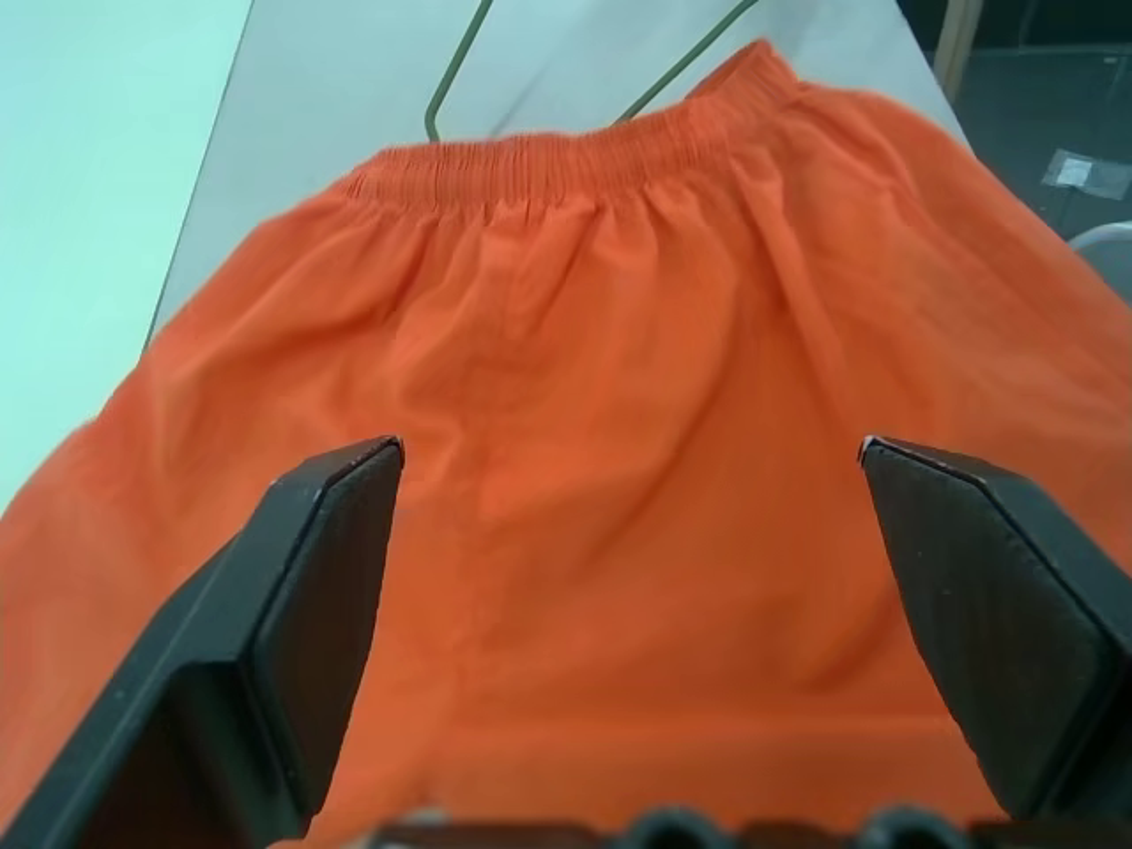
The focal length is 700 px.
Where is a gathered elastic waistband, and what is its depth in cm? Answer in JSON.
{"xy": [540, 167], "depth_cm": 29.4}
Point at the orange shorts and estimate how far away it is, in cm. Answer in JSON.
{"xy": [634, 335], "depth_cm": 24.9}
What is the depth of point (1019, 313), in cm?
22.6
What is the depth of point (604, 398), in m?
0.238
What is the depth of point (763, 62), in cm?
30.2
